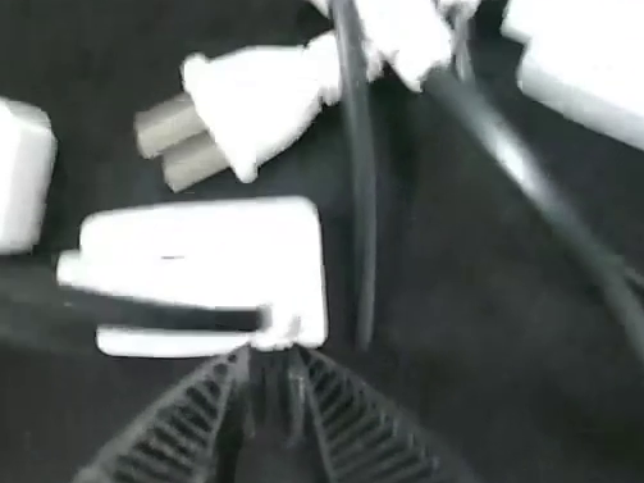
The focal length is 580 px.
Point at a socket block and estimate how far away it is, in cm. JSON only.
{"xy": [209, 267], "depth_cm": 12.9}
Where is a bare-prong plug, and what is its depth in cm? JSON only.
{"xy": [247, 100], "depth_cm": 11.6}
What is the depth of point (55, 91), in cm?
13.4
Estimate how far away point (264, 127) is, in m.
0.120
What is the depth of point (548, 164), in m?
0.133
